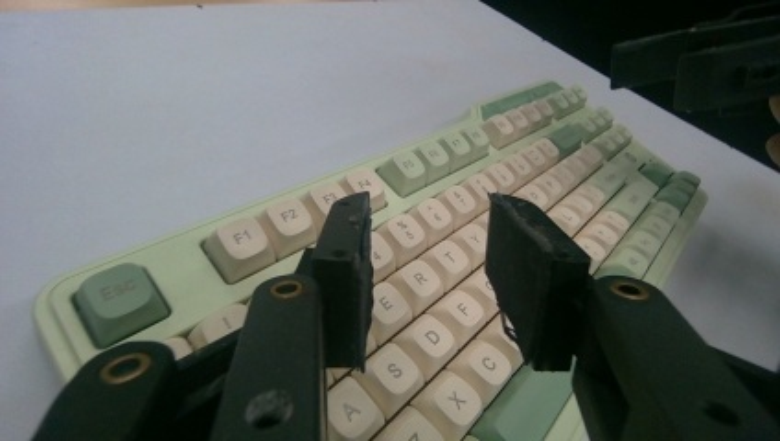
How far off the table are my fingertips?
2.8 in

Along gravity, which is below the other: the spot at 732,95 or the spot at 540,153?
the spot at 540,153

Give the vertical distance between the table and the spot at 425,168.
1.5 in

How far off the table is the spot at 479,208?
1.2 in

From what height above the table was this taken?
5.8 in

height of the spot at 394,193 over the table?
1.1 in

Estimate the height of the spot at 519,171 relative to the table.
1.3 in

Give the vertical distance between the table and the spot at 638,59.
3.7 in

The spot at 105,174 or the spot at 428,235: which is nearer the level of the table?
the spot at 105,174

